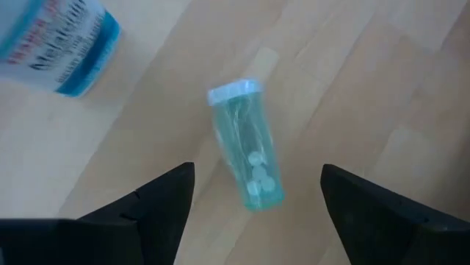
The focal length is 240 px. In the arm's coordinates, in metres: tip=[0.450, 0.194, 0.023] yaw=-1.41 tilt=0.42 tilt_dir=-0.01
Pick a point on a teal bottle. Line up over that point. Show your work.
Teal bottle: pixel (244, 143)
Spot straight below the gripper: (253, 172)
Gap right in the picture ≈ -0.005 m
Gap up in the picture ≈ 0.015 m
Picture right, in the arm's axes = (cos(yaw), sin(yaw)) = (cos(-1.41), sin(-1.41)) = (0.160, -0.987)
Picture up, in the arm's axes = (-sin(yaw), cos(yaw)) = (0.987, 0.160)
Move = gap right × picture right + gap up × picture up = -0.005 × (0.160, -0.987) + 0.015 × (0.987, 0.160) = (0.014, 0.007) m
New position = tip + move = (0.450, 0.194) + (0.014, 0.007) = (0.464, 0.201) m
Distance to move = √(0.014² + 0.007²) = 0.016 m
Lined up before moving (within 0.02 m)? 0.016 < 0.02, so yes
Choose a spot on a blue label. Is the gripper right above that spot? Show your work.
Blue label: pixel (55, 44)
Spot straight below the gripper: (253, 172)
Gap right in the picture ≈ -0.080 m
Gap up in the picture ≈ 0.052 m
Picture right, in the arm's axes = (cos(yaw), sin(yaw)) = (cos(-1.41), sin(-1.41)) = (0.160, -0.987)
Picture up, in the arm's axes = (-sin(yaw), cos(yaw)) = (0.987, 0.160)
Move = gap right × picture right + gap up × picture up = -0.080 × (0.160, -0.987) + 0.052 × (0.987, 0.160) = (0.039, 0.087) m
New position = tip + move = (0.450, 0.194) + (0.039, 0.087) = (0.489, 0.281) m
Distance to move = √(0.039² + 0.087²) = 0.095 m
Lined up (within 0.02 m)? 0.095 ≥ 0.02, so no
